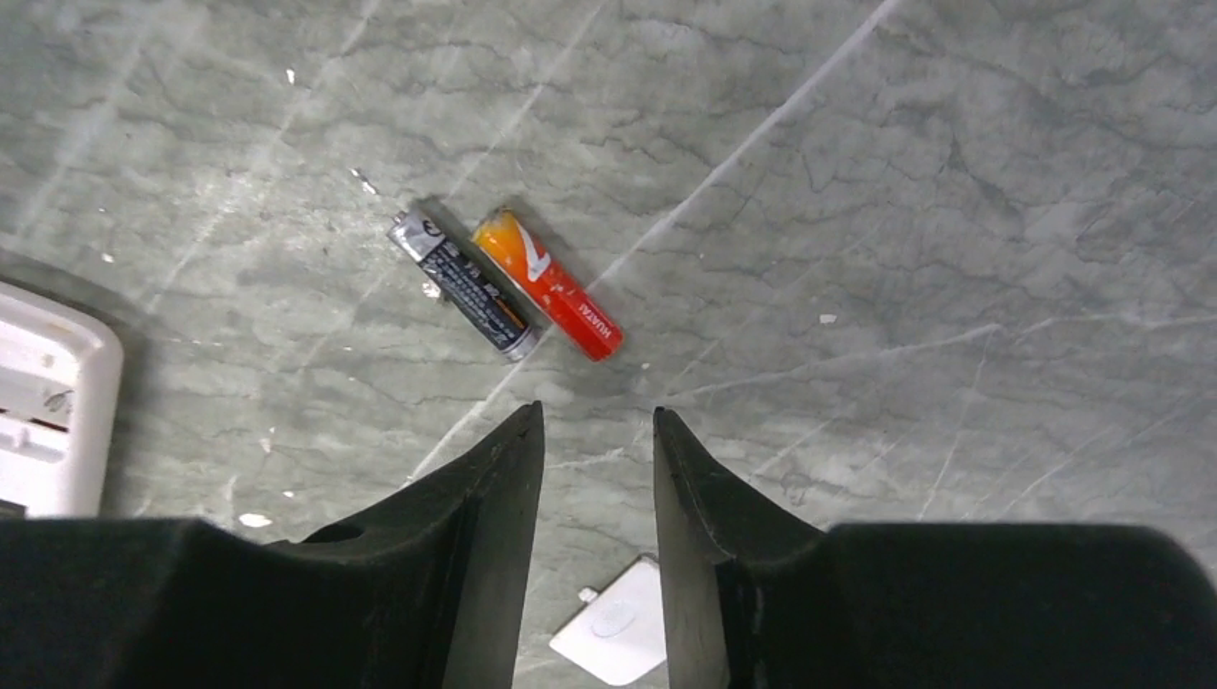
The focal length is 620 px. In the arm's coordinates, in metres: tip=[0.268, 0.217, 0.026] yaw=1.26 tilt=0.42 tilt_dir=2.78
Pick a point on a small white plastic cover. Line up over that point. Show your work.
Small white plastic cover: pixel (610, 639)
Going straight down, the gripper lands at: (596, 382)
Gap right in the image ≈ 0.003 m
Gap up in the image ≈ -0.096 m
Image right, in the arm's axes = (cos(yaw), sin(yaw)) = (cos(1.26), sin(1.26)) = (0.306, 0.952)
Image up, in the arm's axes = (-sin(yaw), cos(yaw)) = (-0.952, 0.306)
Move = gap right · image right + gap up · image up = 0.003 · (0.306, 0.952) + (-0.096) · (-0.952, 0.306) = (0.092, -0.027) m
New position = tip + move = (0.268, 0.217) + (0.092, -0.027) = (0.360, 0.190) m
Length of the move = √(0.092² + (-0.027)²) = 0.096 m
Lined up to begin with (within 0.02 m)? 0.096 ≥ 0.02, so no
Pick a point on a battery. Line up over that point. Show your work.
Battery: pixel (416, 236)
Going straight down, the gripper lands at: (596, 382)
Gap right in the image ≈ -0.038 m
Gap up in the image ≈ 0.043 m
Image right, in the arm's axes = (cos(yaw), sin(yaw)) = (cos(1.26), sin(1.26)) = (0.306, 0.952)
Image up, in the arm's axes = (-sin(yaw), cos(yaw)) = (-0.952, 0.306)
Move = gap right · image right + gap up · image up = -0.038 · (0.306, 0.952) + 0.043 · (-0.952, 0.306) = (-0.053, -0.023) m
New position = tip + move = (0.268, 0.217) + (-0.053, -0.023) = (0.215, 0.194) m
Length of the move = √((-0.053)² + (-0.023)²) = 0.058 m
Lined up to begin with (within 0.02 m)? 0.058 ≥ 0.02, so no
